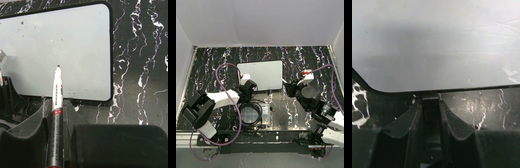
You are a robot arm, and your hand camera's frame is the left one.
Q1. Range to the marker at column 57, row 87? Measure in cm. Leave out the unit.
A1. 15.2

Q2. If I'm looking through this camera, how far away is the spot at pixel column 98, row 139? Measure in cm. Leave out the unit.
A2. 3.2

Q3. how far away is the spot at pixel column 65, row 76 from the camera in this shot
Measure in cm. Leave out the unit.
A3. 34.7

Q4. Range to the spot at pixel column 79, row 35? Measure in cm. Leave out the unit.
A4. 29.2

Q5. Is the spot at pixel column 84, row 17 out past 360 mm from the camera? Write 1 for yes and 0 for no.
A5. 0

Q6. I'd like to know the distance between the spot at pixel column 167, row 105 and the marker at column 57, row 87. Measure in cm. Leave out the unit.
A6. 29.0

